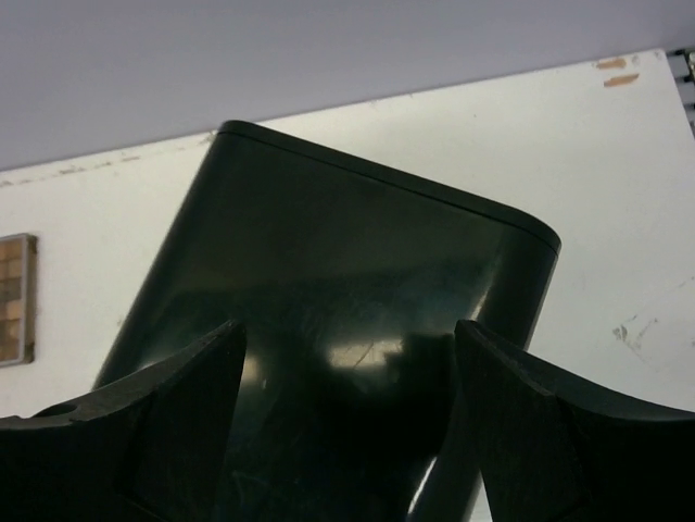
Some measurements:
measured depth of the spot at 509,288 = 18.9 cm
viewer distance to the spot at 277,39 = 33.3 cm
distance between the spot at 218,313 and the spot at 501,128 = 31.8 cm
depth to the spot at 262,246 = 20.3 cm
